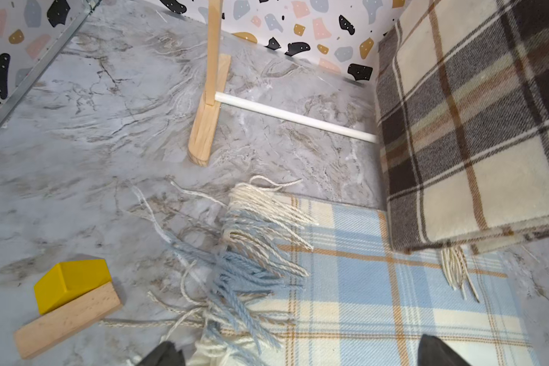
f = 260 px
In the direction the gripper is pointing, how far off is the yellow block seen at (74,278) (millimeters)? About 121 millimeters.
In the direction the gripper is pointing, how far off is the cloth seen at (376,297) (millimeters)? About 188 millimeters.
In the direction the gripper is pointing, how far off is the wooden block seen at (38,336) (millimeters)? About 85 millimeters.
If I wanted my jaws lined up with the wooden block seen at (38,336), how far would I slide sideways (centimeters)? For the wooden block seen at (38,336): 22.0 centimeters left.
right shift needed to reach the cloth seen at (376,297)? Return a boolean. True
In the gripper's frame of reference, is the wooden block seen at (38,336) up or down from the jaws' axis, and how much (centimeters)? The up/down move of the end effector in its own frame that lines it up with the wooden block seen at (38,336) is 10.1 centimeters down.
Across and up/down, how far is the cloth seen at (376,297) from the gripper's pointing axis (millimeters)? To line the gripper up with the cloth seen at (376,297) in its own frame, it should move 98 millimeters right and 166 millimeters down.
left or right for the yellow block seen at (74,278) Left, I think.
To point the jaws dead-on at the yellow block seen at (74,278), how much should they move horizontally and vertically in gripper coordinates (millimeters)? To center the yellow block seen at (74,278) on the tool axis, the gripper moves 206 millimeters left and 74 millimeters down.
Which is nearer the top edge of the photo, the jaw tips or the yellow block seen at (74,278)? The yellow block seen at (74,278) is closer to the top edge than the jaw tips.
